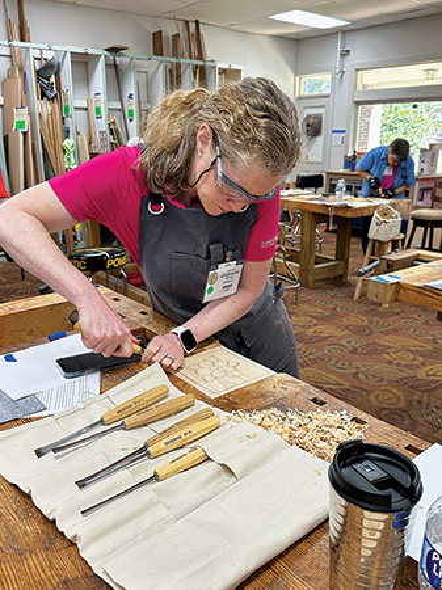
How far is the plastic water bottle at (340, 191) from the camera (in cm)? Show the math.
Opposite edges: (341, 178), (339, 201)
True span ≈ 26.7 cm
Span in pixels = √((341 - 339)² + (201 - 178)²) = 23 px
Focal length ≈ 480 px
Distance = focal length · true span / span in pixels = 480 · 26.7 / 23 = 557.2 cm
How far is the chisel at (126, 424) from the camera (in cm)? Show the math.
Opposite edges: (54, 454), (194, 398)
True span ≈ 33.8 cm
Span in pixels = √((194 - 54)² + (454 - 398)²) = 151 px
Distance = focal length · true span / span in pixels = 480 · 33.8 / 151 = 107.4 cm
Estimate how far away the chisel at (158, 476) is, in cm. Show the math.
Opposite edges: (84, 516), (203, 449)
True span ≈ 26.0 cm
Span in pixels = √((203 - 84)² + (516 - 449)²) = 137 px
Distance = focal length · true span / span in pixels = 480 · 26.0 / 137 = 91.1 cm
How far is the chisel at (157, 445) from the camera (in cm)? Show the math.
Opposite edges: (79, 488), (217, 416)
True span ≈ 32.1 cm
Span in pixels = √((217 - 79)² + (488 - 416)²) = 156 px
Distance = focal length · true span / span in pixels = 480 · 32.1 / 156 = 98.8 cm
